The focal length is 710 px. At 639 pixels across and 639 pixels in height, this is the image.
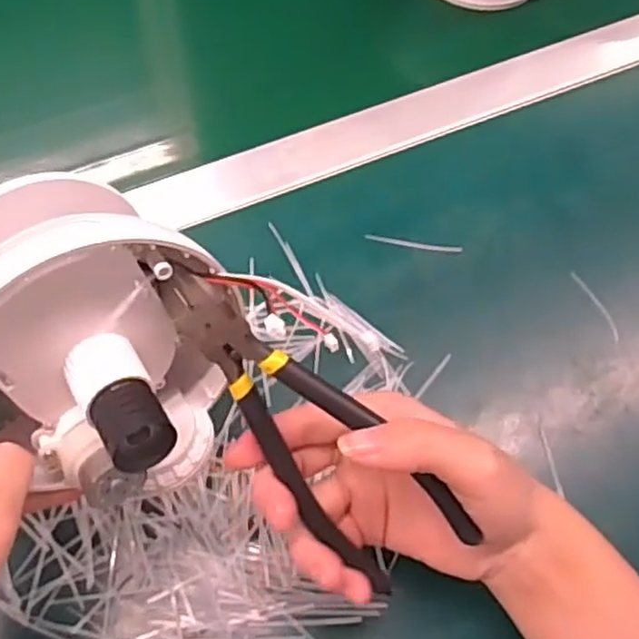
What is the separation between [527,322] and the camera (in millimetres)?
409

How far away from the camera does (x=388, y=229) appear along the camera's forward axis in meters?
0.433

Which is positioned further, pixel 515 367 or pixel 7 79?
pixel 7 79

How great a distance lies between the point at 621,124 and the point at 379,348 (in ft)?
0.778

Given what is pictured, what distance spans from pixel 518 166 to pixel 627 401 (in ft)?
0.518

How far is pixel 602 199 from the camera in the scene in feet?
1.481

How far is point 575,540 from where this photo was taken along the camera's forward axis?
290 millimetres

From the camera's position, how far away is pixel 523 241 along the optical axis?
43.3 cm

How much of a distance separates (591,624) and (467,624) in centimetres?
6.5

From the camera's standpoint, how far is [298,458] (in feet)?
0.974

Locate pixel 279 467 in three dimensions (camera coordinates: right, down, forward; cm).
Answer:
(-1.7, 5.7, 28.1)

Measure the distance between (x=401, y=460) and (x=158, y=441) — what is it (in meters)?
0.085

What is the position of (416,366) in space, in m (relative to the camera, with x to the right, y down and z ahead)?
(0.050, 0.024, 0.389)

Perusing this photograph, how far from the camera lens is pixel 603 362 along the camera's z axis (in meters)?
0.401

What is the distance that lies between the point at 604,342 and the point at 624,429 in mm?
49

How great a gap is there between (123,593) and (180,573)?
0.027 metres

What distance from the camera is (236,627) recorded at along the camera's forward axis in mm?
324

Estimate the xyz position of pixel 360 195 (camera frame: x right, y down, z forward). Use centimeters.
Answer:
(2.3, -7.7, 44.0)

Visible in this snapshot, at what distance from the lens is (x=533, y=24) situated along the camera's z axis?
0.649 meters
